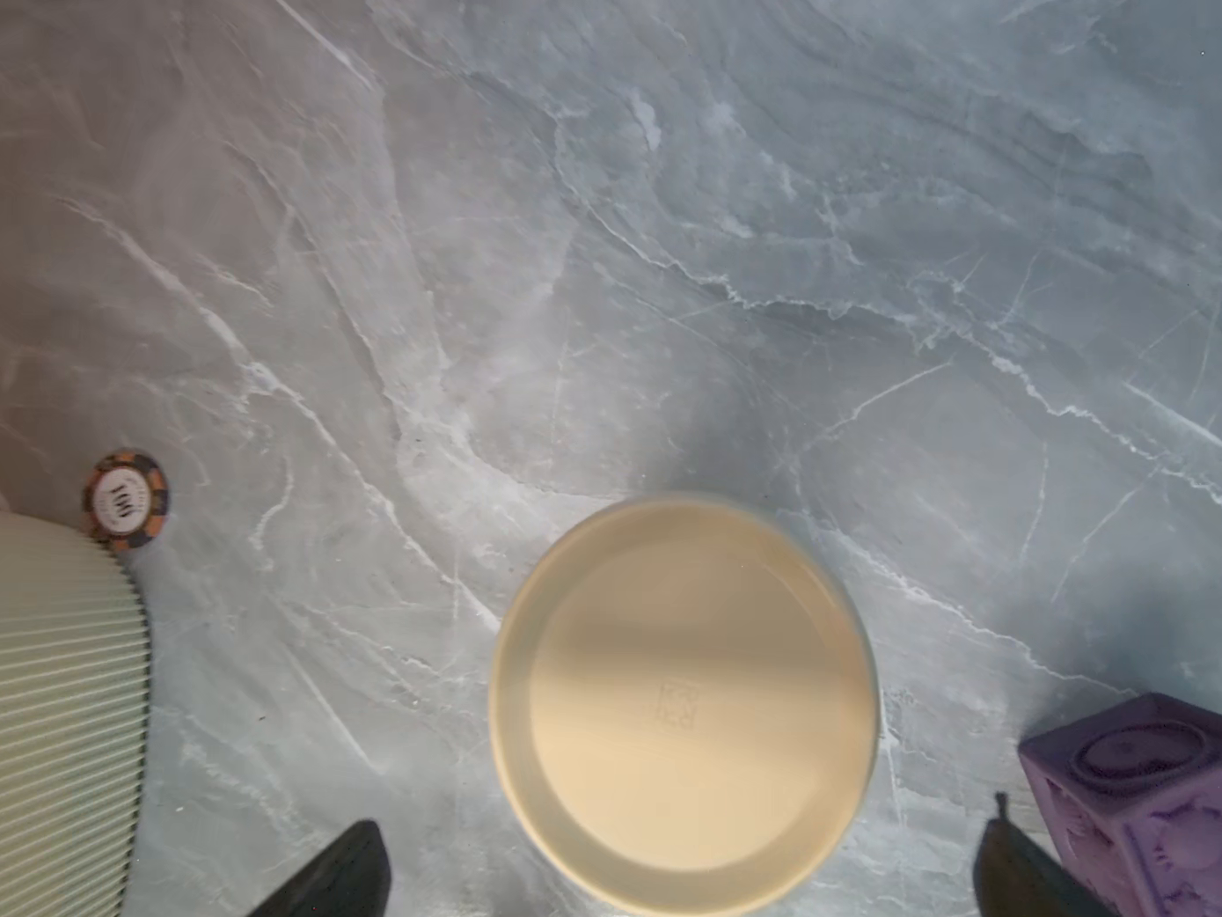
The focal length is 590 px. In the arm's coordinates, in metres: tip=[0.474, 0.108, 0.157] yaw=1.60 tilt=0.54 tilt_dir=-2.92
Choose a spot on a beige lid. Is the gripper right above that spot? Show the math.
Beige lid: at (682, 707)
Where the gripper would land: (698, 790)
Error right in the picture ~ -0.004 m
Error up in the picture ~ 0.016 m
Picture right, in the arm's axes = (cos(yaw), sin(yaw)) = (cos(1.60), sin(1.60)) = (-0.029, 1.000)
Picture up, in the arm's axes = (-sin(yaw), cos(yaw)) = (-1.000, -0.029)
Move = error right * picture right + error up * picture up = -0.004 * (-0.029, 1.000) + 0.016 * (-1.000, -0.029) = (-0.016, -0.004) m
Goal = tip + move = (0.474, 0.108) + (-0.016, -0.004) = (0.458, 0.104) m
Distance to move = sqrt((-0.016)**2 + (-0.004)**2) = 0.016 m
Lined up (within 0.02 m)? 0.016 < 0.02, so yes
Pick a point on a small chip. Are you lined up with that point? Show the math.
Small chip: at (125, 500)
Where the gripper would land: (698, 790)
Error right in the picture ~ -0.265 m
Error up in the picture ~ 0.066 m
Picture right, in the arm's axes = (cos(yaw), sin(yaw)) = (cos(1.60), sin(1.60)) = (-0.029, 1.000)
Picture up, in the arm's axes = (-sin(yaw), cos(yaw)) = (-1.000, -0.029)
Move = error right * picture right + error up * picture up = -0.265 * (-0.029, 1.000) + 0.066 * (-1.000, -0.029) = (-0.058, -0.267) m
Goal = tip + move = (0.474, 0.108) + (-0.058, -0.267) = (0.416, -0.159) m
Distance to move = sqrt((-0.058)**2 + (-0.267)**2) = 0.273 m
Lined up (within 0.02 m)? 0.273 >= 0.02, so no
